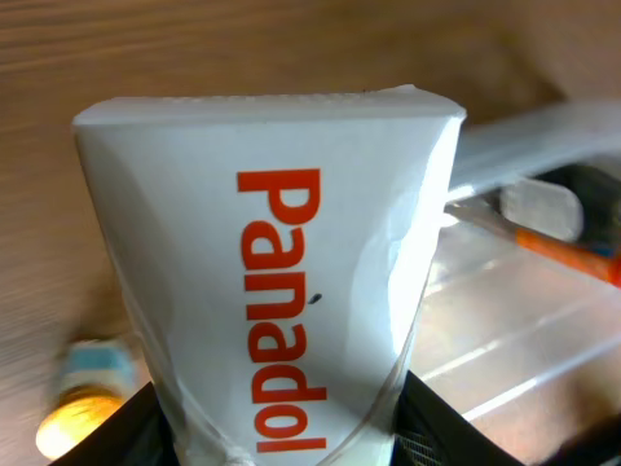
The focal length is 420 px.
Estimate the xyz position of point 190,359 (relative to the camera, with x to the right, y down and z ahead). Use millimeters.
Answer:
(-18, 19, 63)

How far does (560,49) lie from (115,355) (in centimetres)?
35.5

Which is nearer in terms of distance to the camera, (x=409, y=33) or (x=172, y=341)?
(x=172, y=341)

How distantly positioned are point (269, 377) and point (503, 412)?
1.400 ft

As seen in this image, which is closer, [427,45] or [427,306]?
[427,45]

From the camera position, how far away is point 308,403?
6.8cm

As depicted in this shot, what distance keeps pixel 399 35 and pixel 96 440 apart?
256 mm

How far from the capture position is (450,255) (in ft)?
1.059

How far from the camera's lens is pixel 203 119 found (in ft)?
0.171

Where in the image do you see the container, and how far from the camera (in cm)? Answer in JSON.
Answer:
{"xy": [546, 311], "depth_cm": 39.0}

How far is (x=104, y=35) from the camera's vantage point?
0.193m

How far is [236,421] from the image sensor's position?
6.8 centimetres

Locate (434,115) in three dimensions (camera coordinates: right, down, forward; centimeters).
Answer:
(1.6, -1.5, 5.5)

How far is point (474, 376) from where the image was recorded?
380 millimetres

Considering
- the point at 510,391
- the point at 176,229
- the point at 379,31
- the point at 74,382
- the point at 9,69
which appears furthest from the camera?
the point at 510,391

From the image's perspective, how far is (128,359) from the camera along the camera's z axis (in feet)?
0.802

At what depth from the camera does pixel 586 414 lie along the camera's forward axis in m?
0.477

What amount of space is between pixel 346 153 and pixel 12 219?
0.696 ft

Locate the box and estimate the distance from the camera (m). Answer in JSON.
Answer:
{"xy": [267, 271], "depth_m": 0.059}
